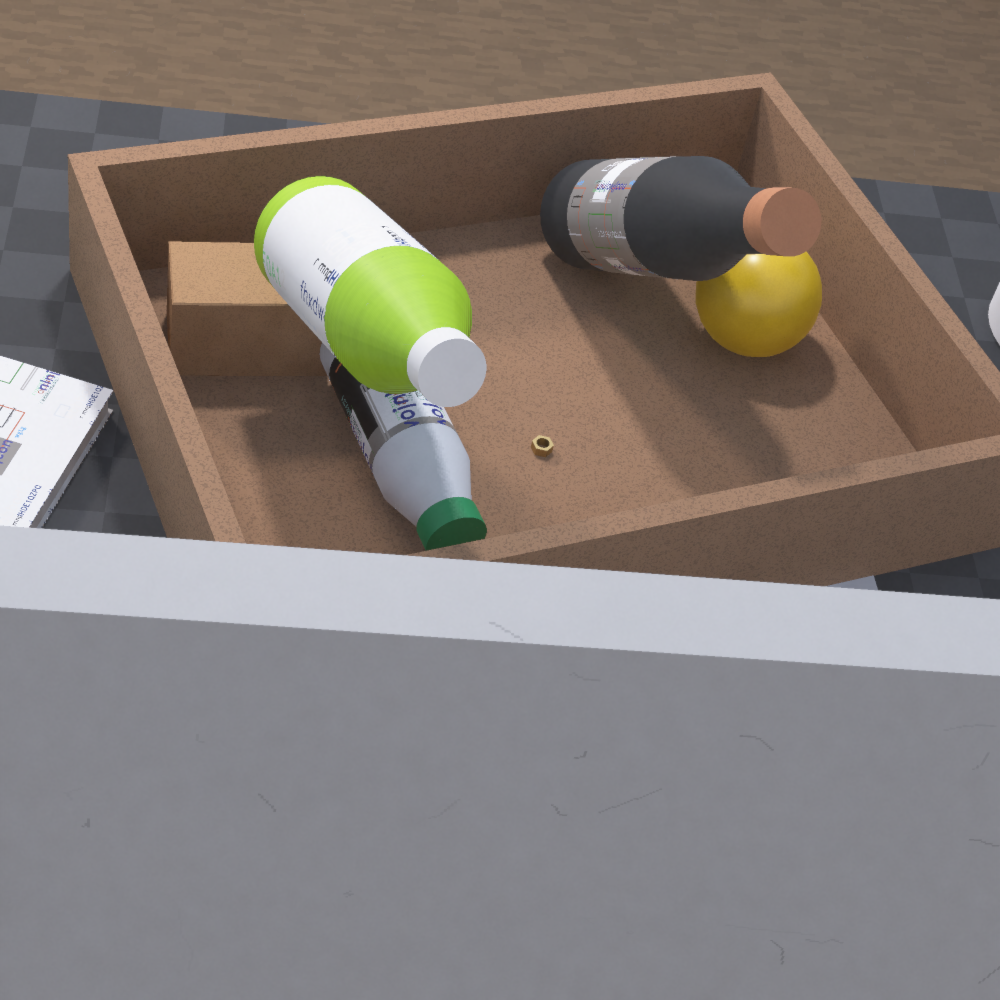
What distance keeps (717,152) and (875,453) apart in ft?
0.715

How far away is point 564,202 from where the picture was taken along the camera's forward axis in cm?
101.8

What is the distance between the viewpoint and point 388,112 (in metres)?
2.173

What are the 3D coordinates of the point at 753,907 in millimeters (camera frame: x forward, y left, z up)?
(445, -59, -94)

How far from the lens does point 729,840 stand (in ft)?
1.390

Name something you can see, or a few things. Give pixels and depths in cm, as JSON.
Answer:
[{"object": "box", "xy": [232, 316], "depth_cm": 93.7}, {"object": "nut", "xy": [543, 442], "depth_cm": 96.5}]

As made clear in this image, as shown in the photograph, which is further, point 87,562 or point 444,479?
point 444,479

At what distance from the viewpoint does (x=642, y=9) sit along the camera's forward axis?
239.4cm

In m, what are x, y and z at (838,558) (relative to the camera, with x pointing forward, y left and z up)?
(0.920, -0.162, -0.028)

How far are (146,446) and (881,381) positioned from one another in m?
0.390

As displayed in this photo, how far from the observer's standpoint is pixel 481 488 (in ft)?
3.086

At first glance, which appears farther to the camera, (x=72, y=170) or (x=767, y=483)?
(x=72, y=170)

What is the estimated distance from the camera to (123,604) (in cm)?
36.2

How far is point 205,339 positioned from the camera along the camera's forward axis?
945 mm

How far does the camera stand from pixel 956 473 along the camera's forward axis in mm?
903

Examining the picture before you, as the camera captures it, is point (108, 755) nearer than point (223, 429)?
Yes

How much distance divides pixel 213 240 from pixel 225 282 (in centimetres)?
8.0

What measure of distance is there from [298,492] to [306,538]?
0.029m
